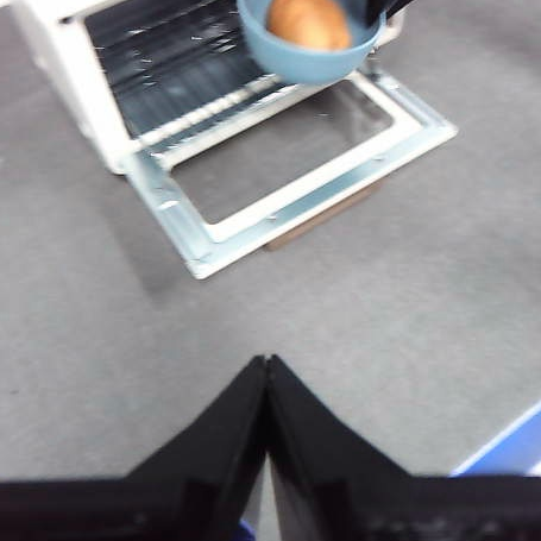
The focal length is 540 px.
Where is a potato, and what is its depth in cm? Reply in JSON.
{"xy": [306, 18], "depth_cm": 43.5}
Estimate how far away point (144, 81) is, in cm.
60.5
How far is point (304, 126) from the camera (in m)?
0.595
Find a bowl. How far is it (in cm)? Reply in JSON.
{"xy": [303, 58], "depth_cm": 42.4}
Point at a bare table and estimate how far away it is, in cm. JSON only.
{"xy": [19, 288], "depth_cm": 51.0}
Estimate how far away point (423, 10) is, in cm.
68.2
